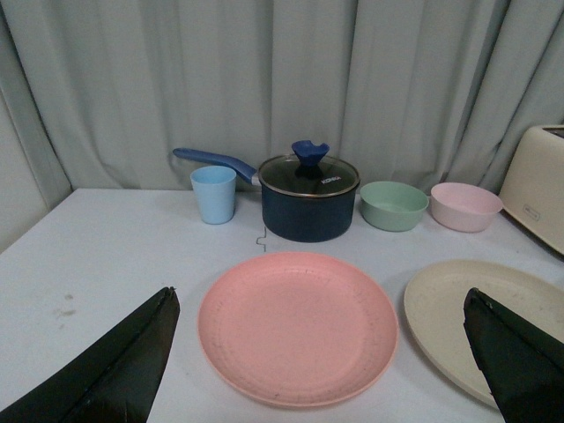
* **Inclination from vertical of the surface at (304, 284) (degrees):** 73
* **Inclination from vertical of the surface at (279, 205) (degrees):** 8
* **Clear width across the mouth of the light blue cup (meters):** 0.07
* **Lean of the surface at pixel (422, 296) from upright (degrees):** 56
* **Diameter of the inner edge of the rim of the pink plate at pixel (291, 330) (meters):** 0.21
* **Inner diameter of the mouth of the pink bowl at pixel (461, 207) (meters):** 0.11
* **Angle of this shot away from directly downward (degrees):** 60
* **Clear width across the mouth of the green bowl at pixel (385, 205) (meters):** 0.11
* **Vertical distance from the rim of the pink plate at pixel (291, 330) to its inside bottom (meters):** 0.03
